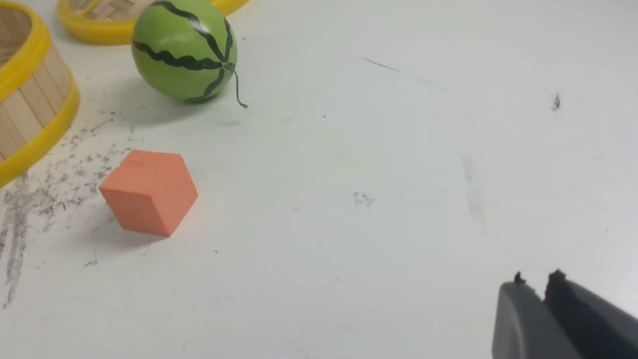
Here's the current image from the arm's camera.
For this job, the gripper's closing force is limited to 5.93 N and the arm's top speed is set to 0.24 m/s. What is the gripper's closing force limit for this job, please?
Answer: 5.93 N
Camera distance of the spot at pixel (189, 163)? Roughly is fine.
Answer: 37 centimetres
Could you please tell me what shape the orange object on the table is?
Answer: The orange object is shaped like a cube.
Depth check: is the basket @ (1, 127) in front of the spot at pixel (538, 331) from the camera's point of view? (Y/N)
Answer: N
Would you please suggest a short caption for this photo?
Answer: Toy watermelon and orange block on a white table
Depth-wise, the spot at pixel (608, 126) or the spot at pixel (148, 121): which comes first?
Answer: the spot at pixel (608, 126)
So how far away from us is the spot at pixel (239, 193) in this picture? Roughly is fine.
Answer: 34 centimetres
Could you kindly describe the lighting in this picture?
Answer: Bright and fairly even
